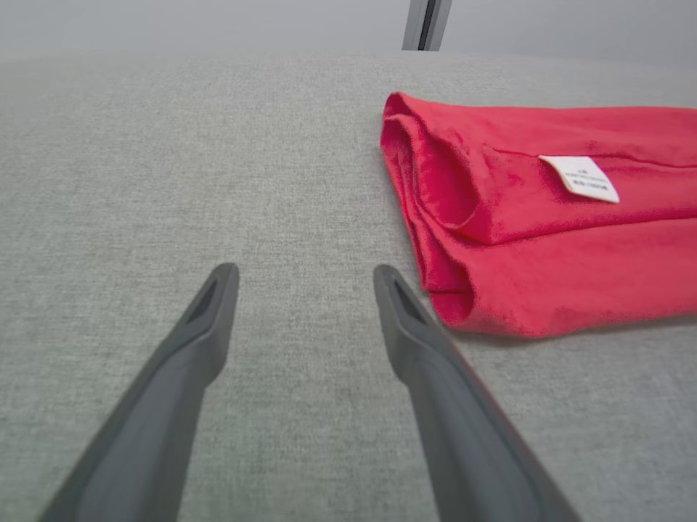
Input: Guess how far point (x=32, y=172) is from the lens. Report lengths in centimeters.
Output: 17.1
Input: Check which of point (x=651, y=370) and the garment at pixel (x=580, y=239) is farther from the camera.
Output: garment at pixel (x=580, y=239)
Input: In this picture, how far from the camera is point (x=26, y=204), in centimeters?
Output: 15.5
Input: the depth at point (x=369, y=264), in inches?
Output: 5.8
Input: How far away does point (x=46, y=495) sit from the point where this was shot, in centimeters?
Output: 9.0
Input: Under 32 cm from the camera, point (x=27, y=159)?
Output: Yep.
